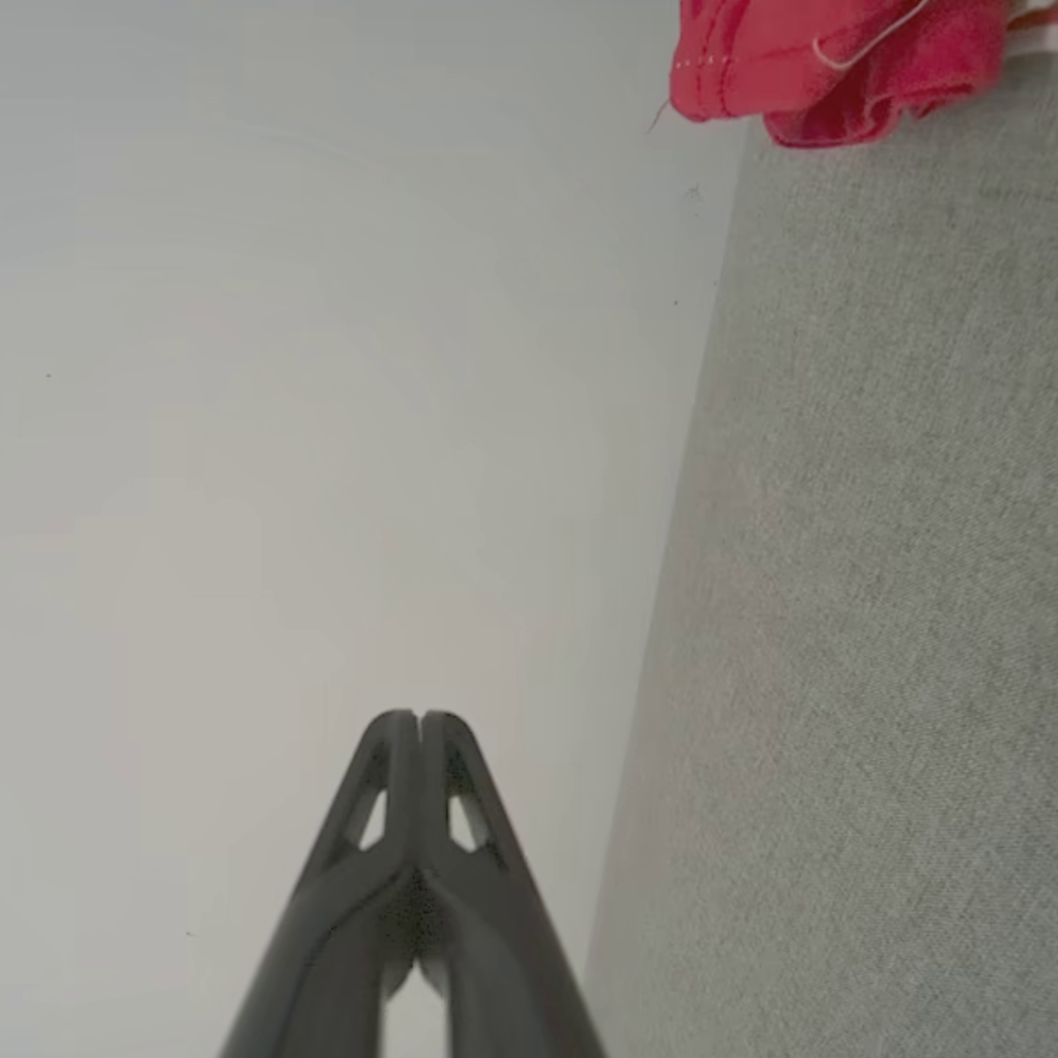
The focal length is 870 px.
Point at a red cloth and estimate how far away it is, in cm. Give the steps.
Pixel: (769, 2)
Opposite edges: (678, 50), (1002, 50)
Apparent size = 1002 - 678 = 324 px
Physical size: about 6.4 cm
Distance from the camera = focal length * physical size / apparent size = 870 * 6.4 / 324 = 17.2 cm
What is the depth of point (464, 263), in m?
0.533
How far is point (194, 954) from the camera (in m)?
0.727
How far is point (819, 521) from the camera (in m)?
0.252
